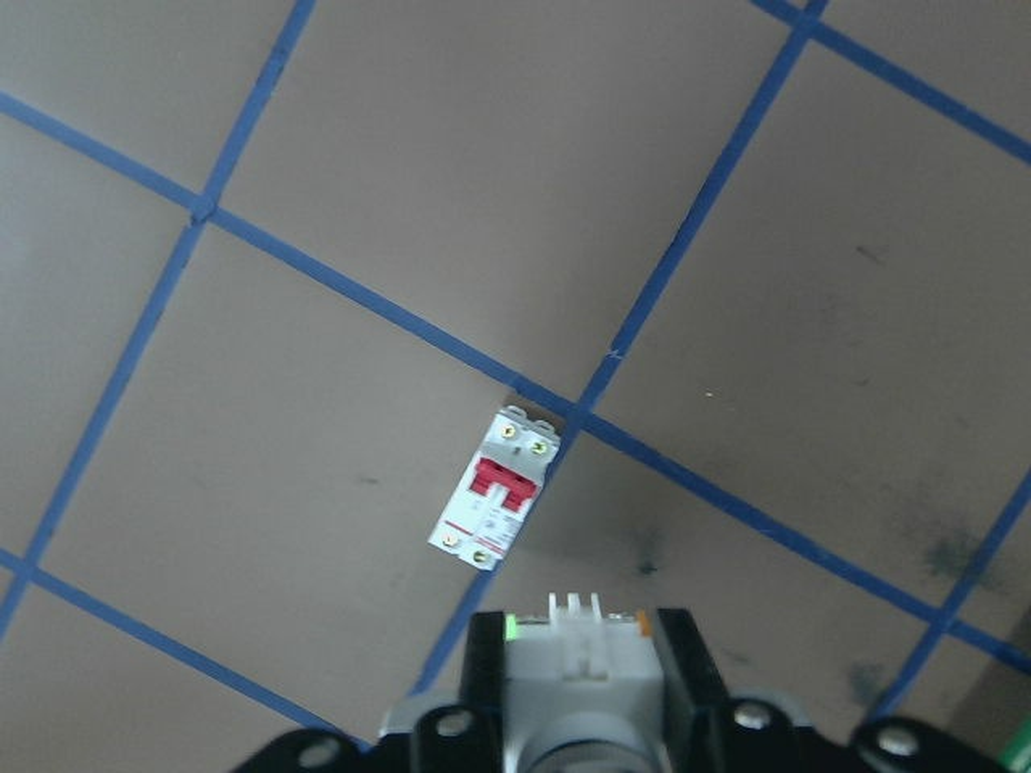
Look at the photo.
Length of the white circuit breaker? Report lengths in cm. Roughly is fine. 8
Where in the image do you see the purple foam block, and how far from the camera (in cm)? No purple foam block in this image
